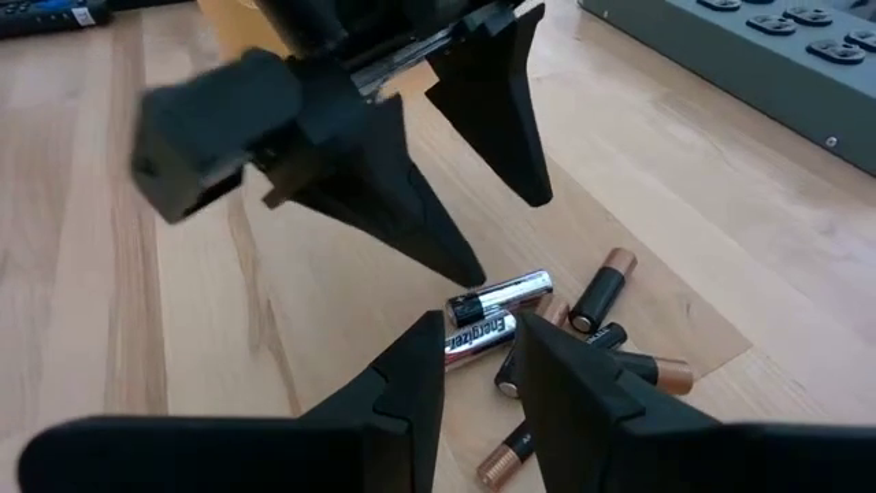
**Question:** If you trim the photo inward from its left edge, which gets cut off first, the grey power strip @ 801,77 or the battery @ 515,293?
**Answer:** The battery

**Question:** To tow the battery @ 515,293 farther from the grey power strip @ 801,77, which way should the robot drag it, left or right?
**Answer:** Left

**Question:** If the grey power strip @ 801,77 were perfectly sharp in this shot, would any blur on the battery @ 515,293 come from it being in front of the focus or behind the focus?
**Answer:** In front of the focus

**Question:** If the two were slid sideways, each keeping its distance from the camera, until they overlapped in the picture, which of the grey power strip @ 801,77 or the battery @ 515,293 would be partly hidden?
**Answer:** The grey power strip

